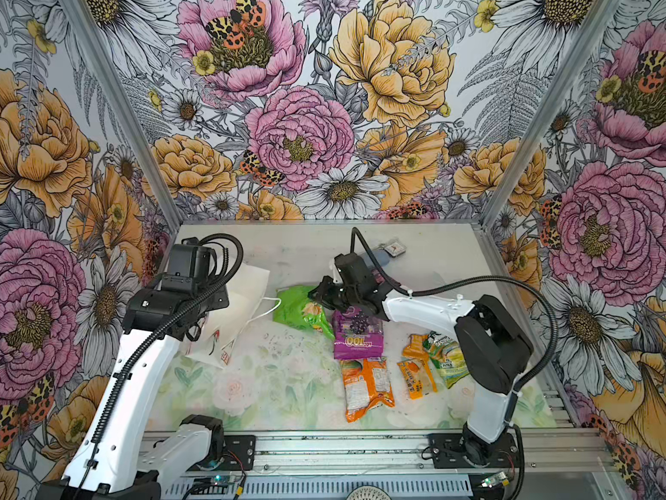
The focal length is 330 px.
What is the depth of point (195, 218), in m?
1.25
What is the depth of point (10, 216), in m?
0.59
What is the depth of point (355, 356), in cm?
87.3
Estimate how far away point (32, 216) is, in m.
0.64
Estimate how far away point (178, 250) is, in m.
0.51
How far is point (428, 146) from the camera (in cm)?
103.4
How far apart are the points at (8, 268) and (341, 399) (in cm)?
74.9
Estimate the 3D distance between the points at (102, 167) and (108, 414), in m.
0.69
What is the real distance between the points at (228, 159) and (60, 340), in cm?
66.2
